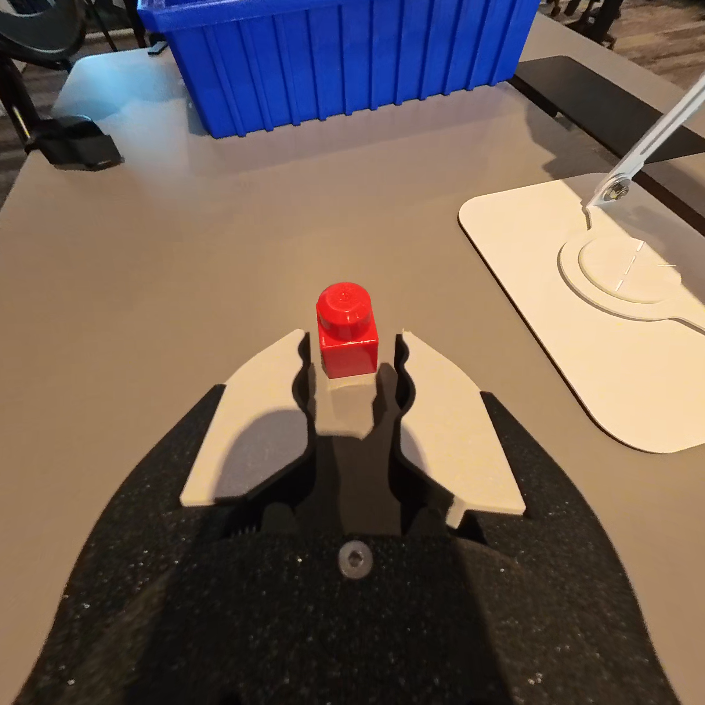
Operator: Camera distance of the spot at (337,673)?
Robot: roughly 3.9 centimetres
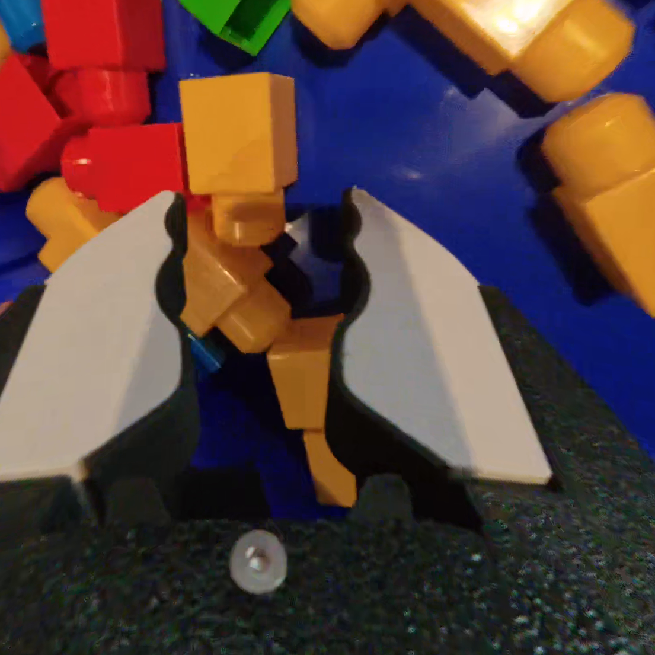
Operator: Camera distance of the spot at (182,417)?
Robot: roughly 7.3 centimetres
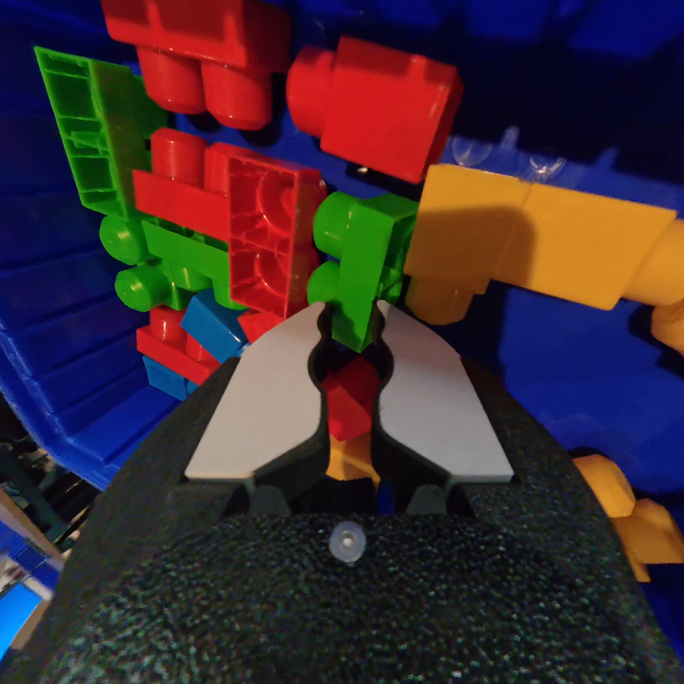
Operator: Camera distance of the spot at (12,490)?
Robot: roughly 164.5 centimetres
